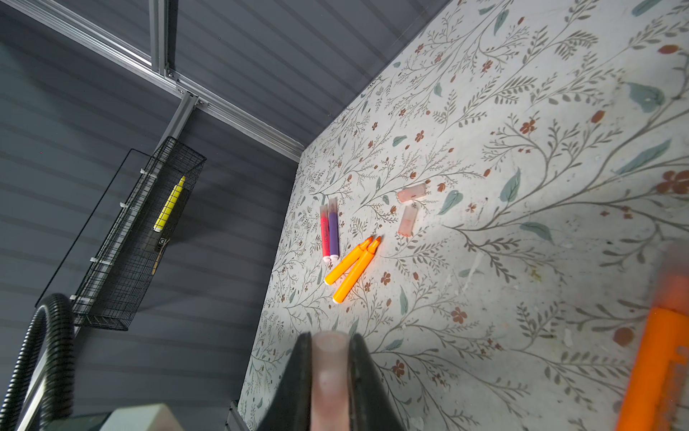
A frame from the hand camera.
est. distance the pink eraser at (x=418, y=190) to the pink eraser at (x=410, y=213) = 3.0 cm
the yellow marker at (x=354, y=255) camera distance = 37.5 cm
